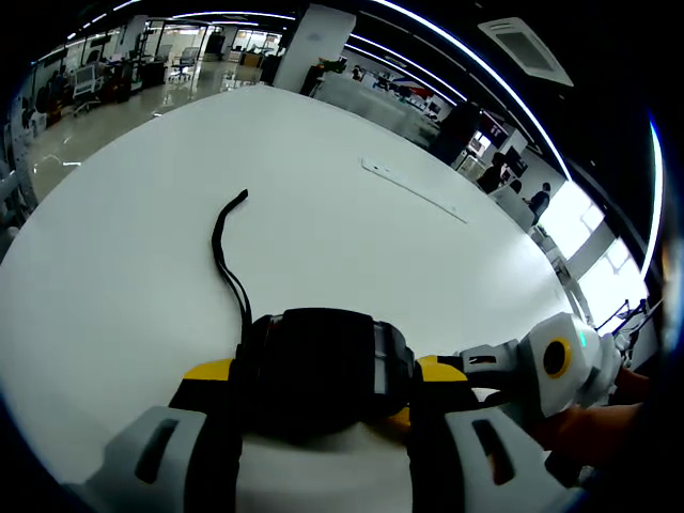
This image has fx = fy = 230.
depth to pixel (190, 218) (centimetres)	18.2
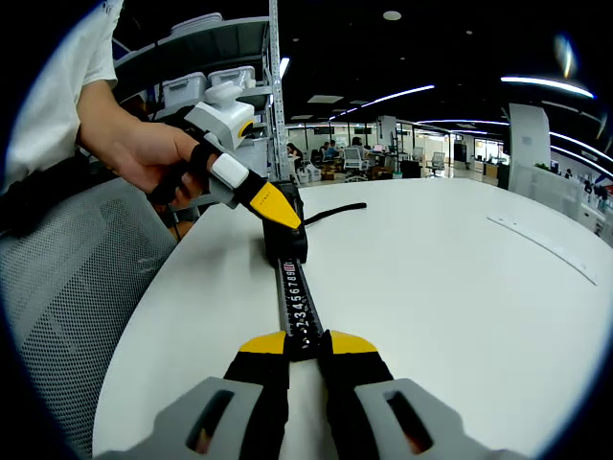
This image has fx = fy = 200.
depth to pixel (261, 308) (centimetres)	16.0
